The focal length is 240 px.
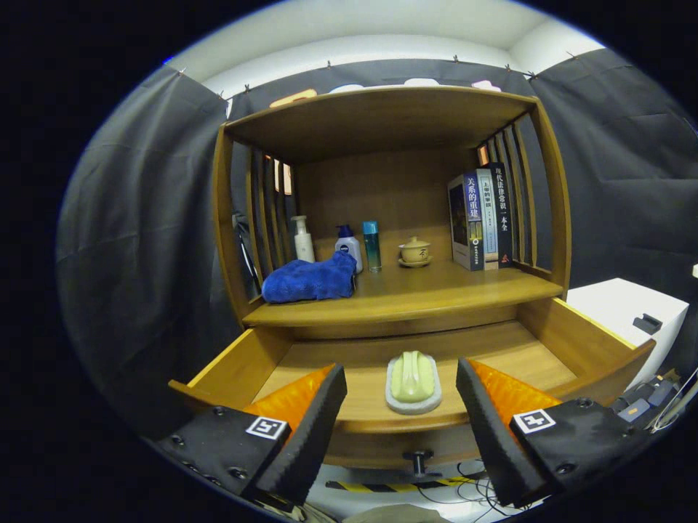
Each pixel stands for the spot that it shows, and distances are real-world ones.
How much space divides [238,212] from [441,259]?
3.502 feet

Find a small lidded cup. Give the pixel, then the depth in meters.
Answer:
(414, 251), 0.580 meters

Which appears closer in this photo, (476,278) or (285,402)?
(285,402)

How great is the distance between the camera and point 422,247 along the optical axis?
0.573 m

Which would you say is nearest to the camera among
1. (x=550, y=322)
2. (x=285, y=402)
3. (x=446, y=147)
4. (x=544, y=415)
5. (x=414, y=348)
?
(x=544, y=415)

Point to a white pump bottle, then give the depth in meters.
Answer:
(303, 240), 0.620 meters

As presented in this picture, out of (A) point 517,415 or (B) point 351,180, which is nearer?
(A) point 517,415

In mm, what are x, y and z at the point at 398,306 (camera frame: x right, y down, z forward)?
(72, 77, 347)

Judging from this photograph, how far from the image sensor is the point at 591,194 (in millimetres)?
654

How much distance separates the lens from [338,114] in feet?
1.203

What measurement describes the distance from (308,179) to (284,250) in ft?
0.860

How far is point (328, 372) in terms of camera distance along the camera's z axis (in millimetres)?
134

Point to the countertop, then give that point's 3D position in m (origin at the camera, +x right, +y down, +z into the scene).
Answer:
(437,287), at (0.159, 0.054, 0.407)

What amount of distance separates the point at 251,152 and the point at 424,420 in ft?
1.850

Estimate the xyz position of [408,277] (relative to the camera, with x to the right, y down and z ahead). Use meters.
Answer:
(0.131, 0.040, 0.518)

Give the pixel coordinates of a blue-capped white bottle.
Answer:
[347,245]

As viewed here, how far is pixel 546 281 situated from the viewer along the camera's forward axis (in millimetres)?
313

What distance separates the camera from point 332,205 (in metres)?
0.677

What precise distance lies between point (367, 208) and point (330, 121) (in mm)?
320

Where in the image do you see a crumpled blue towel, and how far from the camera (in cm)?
[310,280], 41.6 cm

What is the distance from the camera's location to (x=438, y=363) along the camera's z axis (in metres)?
0.338

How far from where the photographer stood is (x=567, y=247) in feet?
0.832

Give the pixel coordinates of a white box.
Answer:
[626, 309]
